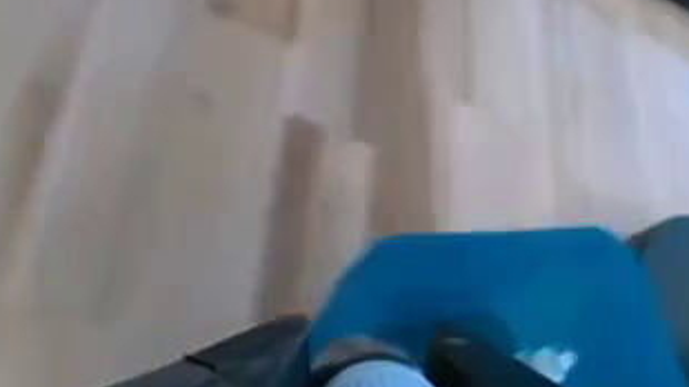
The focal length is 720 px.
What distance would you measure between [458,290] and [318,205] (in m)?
0.07

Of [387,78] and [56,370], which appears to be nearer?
[56,370]

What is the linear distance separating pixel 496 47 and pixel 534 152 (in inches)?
2.53

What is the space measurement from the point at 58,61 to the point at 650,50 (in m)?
0.37

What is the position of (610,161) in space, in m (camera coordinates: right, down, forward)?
(0.146, -0.017, 0.406)

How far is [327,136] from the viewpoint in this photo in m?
0.32

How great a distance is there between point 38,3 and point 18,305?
12.5 cm

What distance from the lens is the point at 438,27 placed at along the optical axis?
1.272 ft

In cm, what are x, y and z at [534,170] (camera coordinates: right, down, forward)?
(9.7, -1.2, 37.5)

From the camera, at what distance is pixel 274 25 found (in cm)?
33.3

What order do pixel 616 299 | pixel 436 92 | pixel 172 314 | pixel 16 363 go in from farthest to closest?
pixel 436 92
pixel 616 299
pixel 172 314
pixel 16 363

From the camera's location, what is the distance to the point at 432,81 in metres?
0.37

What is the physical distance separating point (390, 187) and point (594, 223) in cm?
12.3

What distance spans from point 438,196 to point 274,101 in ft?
0.29

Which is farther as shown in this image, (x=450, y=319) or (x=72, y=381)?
(x=450, y=319)

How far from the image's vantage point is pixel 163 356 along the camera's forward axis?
242mm

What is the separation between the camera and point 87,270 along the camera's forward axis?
243 millimetres

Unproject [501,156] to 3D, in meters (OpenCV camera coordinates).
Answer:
(0.078, -0.018, 0.368)

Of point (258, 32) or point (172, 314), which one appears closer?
point (172, 314)

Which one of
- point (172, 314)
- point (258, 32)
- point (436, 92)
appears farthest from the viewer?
point (436, 92)

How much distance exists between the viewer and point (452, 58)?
38.1 cm

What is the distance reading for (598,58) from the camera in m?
0.45

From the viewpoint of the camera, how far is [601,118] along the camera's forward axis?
1.378 feet
